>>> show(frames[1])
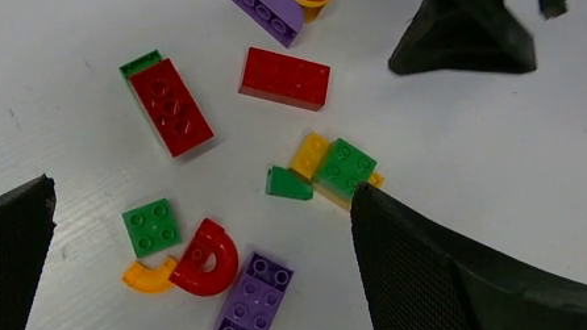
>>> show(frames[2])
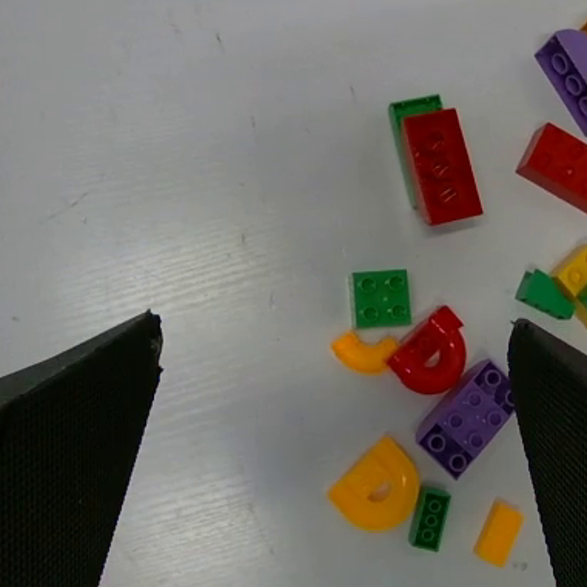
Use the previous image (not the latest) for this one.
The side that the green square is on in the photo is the left.
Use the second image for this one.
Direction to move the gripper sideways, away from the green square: left.
